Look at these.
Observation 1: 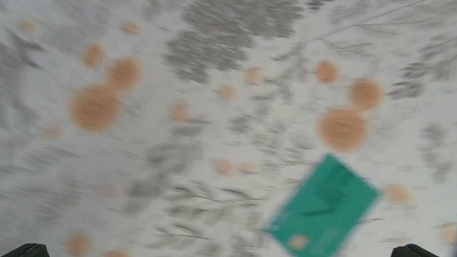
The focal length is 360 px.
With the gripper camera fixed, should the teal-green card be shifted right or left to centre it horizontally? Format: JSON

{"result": "left"}

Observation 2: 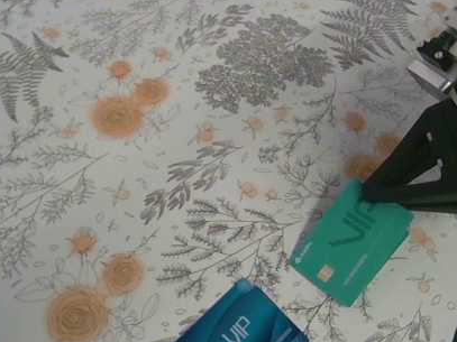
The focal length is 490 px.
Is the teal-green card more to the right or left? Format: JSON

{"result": "right"}

